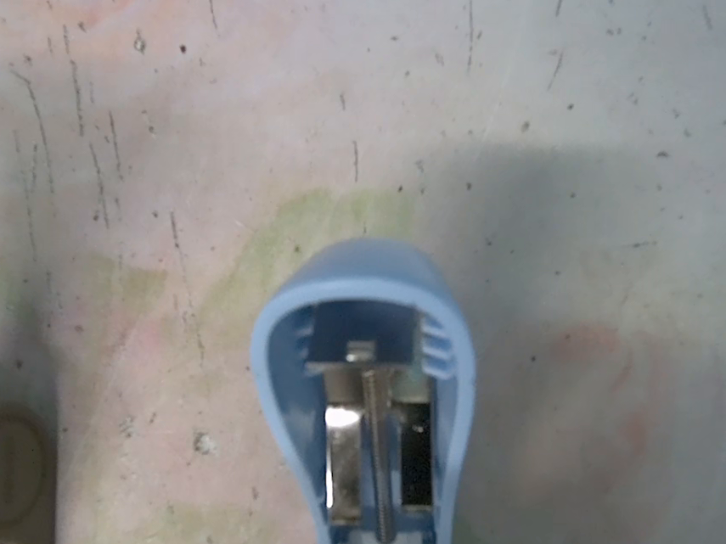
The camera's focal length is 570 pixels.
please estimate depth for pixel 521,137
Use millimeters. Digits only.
125
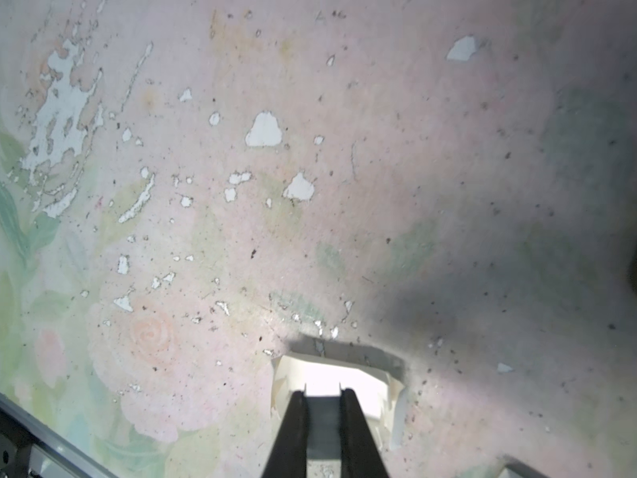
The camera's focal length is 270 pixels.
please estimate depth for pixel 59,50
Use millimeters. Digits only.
183
